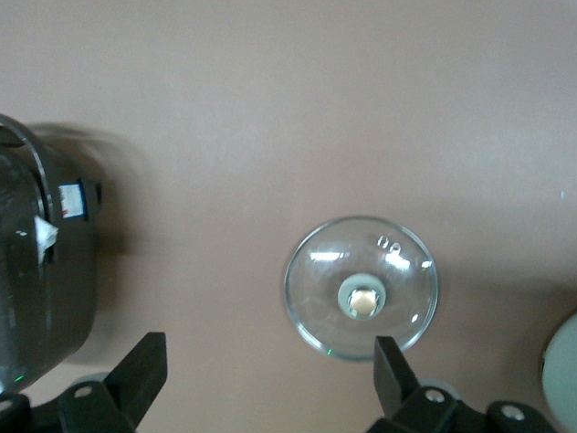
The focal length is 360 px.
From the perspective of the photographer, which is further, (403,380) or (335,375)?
(335,375)

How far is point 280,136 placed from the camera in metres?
0.547

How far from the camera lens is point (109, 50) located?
1.829ft

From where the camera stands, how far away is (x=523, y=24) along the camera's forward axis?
19.37 inches

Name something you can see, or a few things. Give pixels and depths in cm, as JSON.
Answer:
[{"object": "lid", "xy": [361, 285], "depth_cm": 51.6}]

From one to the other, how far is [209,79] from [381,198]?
1.054ft

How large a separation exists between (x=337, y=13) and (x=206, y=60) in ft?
0.678

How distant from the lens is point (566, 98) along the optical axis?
49.8 cm

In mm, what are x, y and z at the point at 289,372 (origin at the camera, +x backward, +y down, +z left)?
(-596, 265, -2)

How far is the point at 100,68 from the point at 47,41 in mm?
96

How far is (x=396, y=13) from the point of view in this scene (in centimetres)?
50.8

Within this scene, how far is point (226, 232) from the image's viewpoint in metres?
0.576

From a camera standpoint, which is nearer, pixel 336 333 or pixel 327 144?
pixel 327 144

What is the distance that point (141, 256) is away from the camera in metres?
0.597

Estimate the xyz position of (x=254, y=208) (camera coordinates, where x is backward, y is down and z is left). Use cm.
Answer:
(-56.6, -1.2, 5.4)

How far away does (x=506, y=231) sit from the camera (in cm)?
52.9

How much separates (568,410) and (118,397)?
610 mm

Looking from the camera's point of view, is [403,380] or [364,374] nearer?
[403,380]
